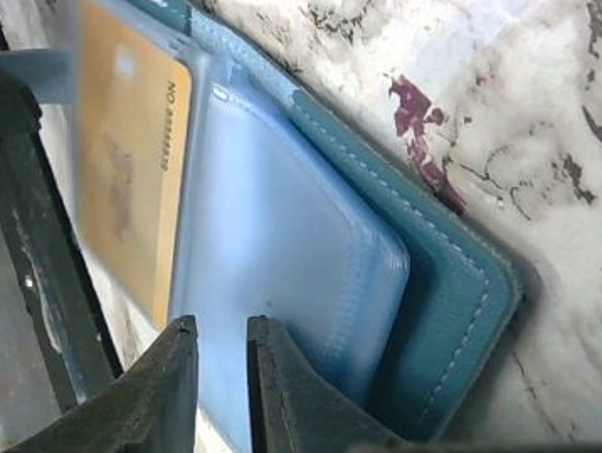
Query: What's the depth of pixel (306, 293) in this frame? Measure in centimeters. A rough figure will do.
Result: 13cm.
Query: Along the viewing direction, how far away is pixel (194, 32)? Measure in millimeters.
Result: 158mm.
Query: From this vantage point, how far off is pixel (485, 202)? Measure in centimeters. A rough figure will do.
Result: 10cm.
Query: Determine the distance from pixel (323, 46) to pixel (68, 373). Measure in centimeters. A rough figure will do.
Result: 29cm.
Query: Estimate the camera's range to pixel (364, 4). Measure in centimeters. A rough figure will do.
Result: 12cm.
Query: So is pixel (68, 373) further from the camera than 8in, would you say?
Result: Yes.
